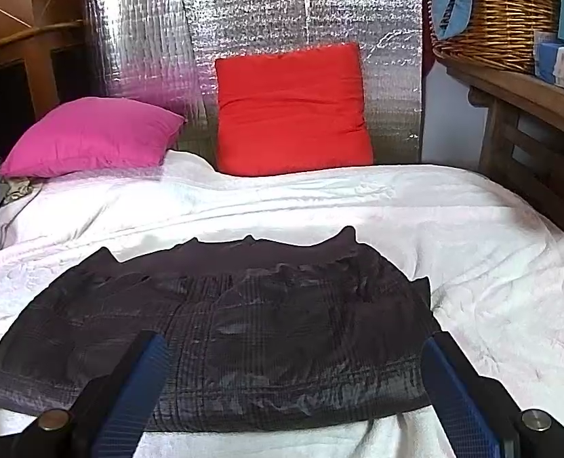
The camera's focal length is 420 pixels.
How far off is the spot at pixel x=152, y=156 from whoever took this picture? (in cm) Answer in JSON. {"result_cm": 80.0}
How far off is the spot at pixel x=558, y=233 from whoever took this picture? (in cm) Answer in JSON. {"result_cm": 63.2}
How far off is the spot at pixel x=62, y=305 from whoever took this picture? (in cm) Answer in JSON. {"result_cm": 48.6}
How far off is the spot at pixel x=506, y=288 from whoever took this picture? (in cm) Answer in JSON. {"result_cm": 51.0}
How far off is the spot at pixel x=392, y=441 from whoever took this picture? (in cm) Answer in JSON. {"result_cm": 34.0}
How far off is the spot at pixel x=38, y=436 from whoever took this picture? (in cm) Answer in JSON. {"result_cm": 6.9}
